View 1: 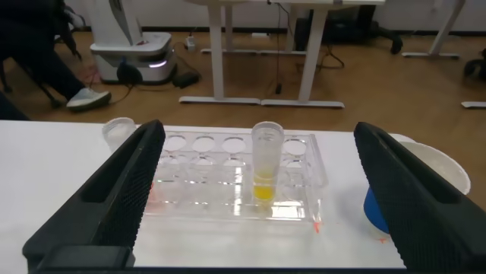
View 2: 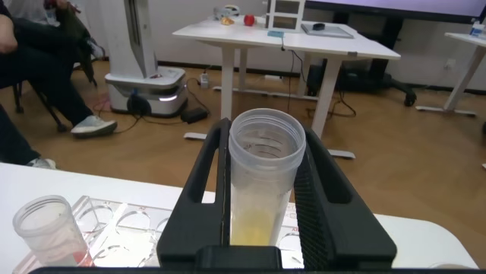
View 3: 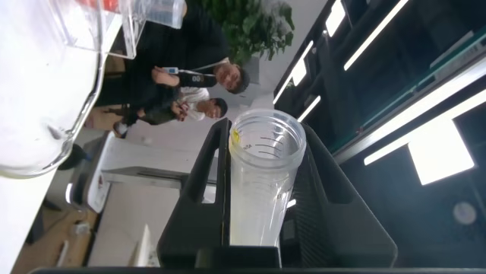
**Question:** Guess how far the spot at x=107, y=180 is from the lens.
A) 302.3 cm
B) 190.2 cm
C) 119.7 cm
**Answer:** B

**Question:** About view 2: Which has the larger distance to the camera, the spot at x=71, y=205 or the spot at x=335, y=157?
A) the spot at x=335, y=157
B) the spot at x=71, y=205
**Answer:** A

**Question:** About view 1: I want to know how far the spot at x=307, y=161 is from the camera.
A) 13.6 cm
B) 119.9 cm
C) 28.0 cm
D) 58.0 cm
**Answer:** C

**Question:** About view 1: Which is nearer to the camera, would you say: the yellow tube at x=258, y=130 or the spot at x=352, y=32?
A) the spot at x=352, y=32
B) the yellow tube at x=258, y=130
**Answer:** B

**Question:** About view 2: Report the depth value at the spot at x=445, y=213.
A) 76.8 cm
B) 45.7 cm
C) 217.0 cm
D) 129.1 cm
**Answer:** D

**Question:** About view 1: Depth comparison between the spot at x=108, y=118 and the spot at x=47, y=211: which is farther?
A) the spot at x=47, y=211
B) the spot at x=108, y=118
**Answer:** B

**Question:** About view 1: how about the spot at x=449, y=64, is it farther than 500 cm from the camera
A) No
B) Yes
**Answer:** A

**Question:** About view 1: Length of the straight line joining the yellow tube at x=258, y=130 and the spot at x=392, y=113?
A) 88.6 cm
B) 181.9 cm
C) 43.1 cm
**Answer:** B

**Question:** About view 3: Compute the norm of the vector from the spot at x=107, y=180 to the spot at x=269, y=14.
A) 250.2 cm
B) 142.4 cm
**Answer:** A

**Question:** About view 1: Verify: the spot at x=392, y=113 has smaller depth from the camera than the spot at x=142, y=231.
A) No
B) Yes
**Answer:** A

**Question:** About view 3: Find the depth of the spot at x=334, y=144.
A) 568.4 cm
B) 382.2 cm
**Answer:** B

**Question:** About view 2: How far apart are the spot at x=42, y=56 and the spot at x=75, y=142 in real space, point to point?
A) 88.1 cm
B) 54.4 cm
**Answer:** B

